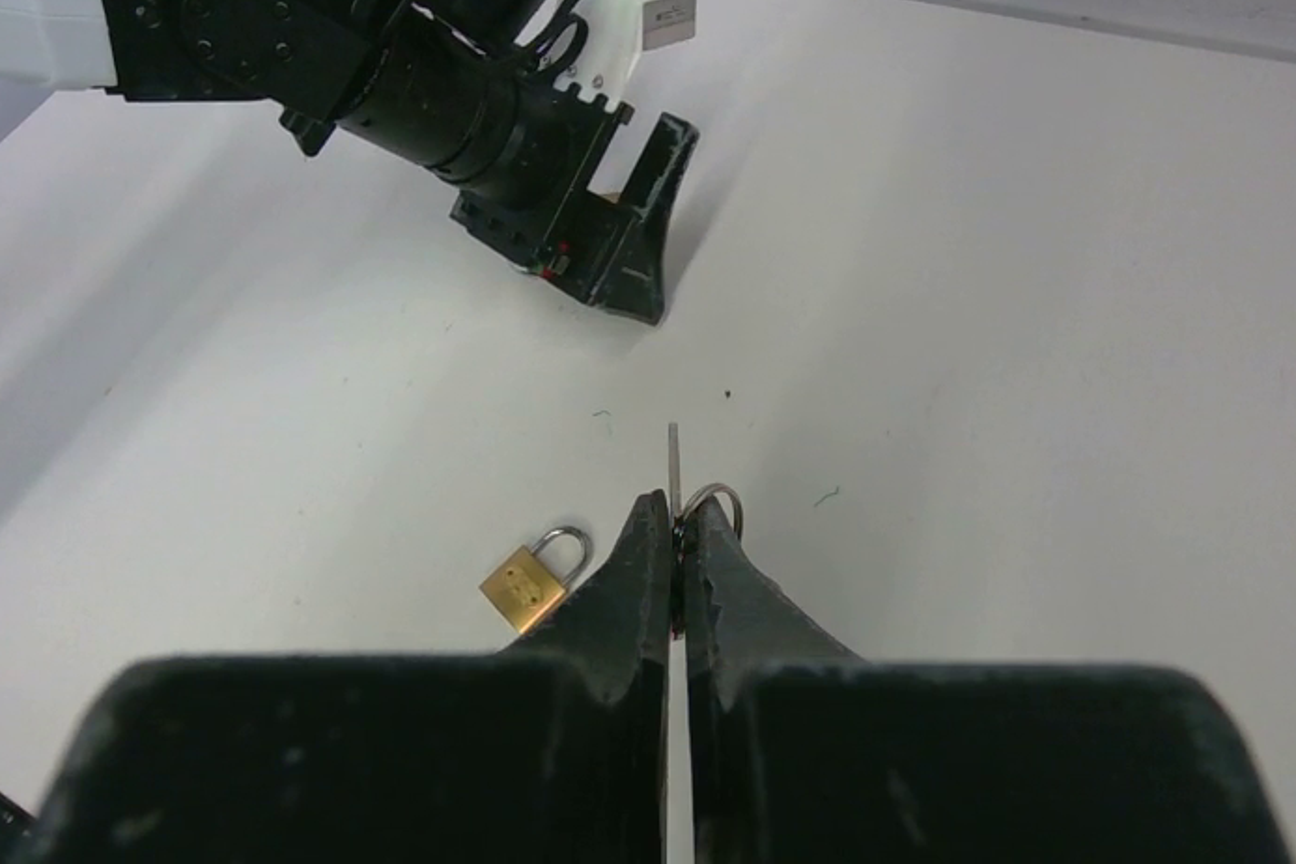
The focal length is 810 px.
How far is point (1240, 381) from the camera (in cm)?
42.0
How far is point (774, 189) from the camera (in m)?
0.524
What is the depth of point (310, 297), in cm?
53.3
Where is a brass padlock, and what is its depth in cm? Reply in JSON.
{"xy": [525, 592], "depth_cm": 40.8}
